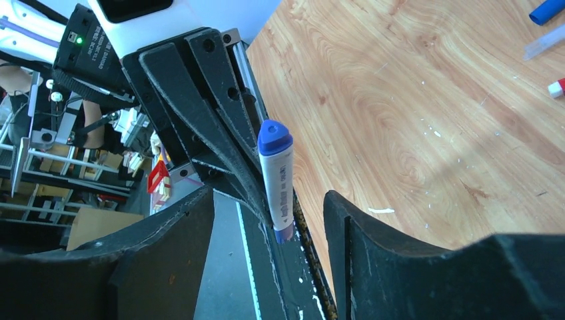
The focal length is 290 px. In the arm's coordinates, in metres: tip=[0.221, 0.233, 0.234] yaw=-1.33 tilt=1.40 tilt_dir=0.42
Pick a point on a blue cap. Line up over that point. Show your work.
Blue cap: pixel (275, 138)
Where the gripper would land: (431, 240)
Offset right in the picture ≈ 0.044 m (as if seen from straight overhead; perspective puts the point's pixel left of the landing spot)
Offset up in the picture ≈ 0.002 m
Picture right, in the arm's axes = (cos(yaw), sin(yaw)) = (cos(-1.33), sin(-1.33)) = (0.238, -0.971)
Picture up, in the arm's axes = (-sin(yaw), cos(yaw)) = (0.971, 0.238)
Move = offset right · picture right + offset up · picture up = 0.044 · (0.238, -0.971) + 0.002 · (0.971, 0.238) = (0.012, -0.042) m
New position = tip + move = (0.221, 0.233) + (0.012, -0.042) = (0.233, 0.191) m
Length of the move = √(0.012² + (-0.042)²) = 0.044 m
Lined up already (within 0.02 m)? 0.044 ≥ 0.02, so no
